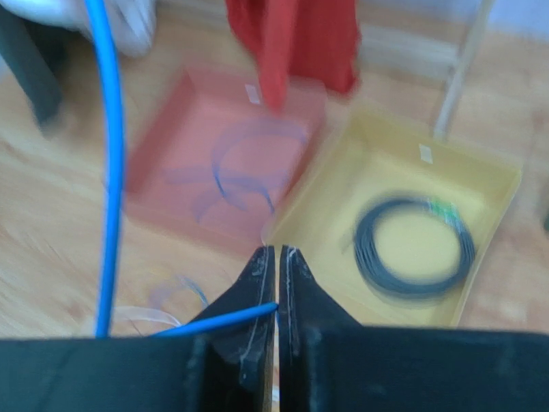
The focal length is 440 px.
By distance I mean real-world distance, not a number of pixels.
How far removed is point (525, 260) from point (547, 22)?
354 mm

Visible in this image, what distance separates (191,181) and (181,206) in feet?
0.114

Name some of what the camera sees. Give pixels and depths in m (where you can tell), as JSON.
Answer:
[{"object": "blue cable", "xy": [113, 149]}, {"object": "black coil", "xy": [361, 247], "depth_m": 0.457}]

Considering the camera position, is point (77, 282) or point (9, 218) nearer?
point (77, 282)

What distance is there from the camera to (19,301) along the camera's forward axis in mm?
464

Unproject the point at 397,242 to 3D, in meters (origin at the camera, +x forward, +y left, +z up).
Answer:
(0.466, -0.130, -0.039)

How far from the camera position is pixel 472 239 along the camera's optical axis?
17.74 inches

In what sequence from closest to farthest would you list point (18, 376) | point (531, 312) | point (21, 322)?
point (18, 376)
point (531, 312)
point (21, 322)

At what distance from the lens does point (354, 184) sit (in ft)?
1.669

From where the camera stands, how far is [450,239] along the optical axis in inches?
18.26

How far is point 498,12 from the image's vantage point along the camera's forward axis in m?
0.608

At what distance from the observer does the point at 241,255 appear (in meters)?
0.459

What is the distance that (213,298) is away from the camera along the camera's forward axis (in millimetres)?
451

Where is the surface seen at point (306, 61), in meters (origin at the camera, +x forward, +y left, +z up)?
(0.395, -0.029, 0.129)

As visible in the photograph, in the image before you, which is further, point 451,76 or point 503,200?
point 451,76

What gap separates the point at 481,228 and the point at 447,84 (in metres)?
0.206

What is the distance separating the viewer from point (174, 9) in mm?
673

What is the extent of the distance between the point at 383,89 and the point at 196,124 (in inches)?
9.89
